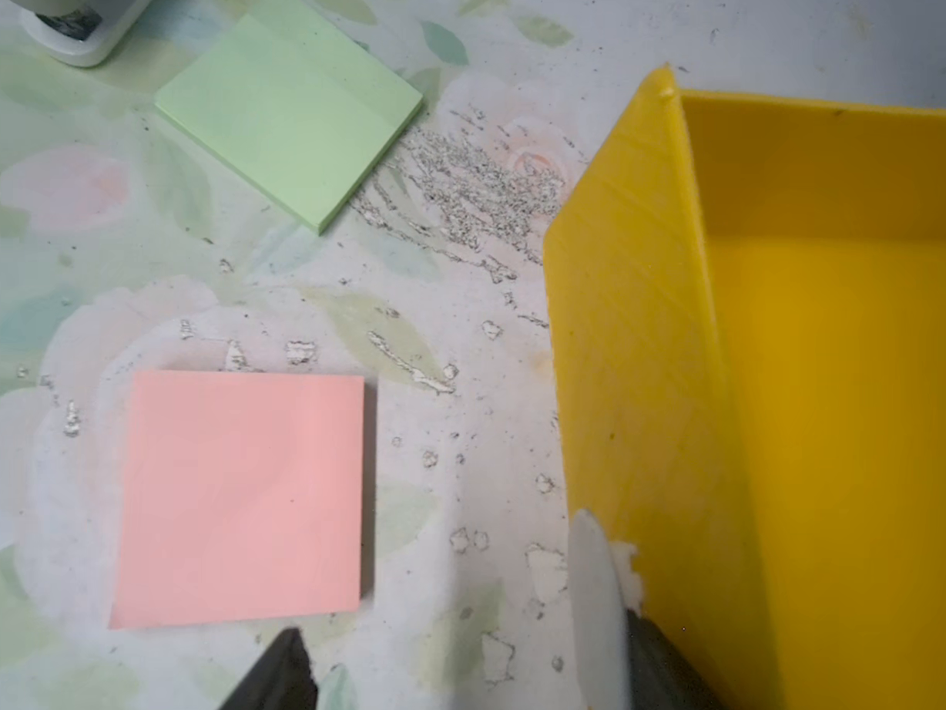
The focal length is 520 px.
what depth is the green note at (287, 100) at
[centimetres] About 21.6 centimetres.
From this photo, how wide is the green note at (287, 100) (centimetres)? About 8.1 centimetres.
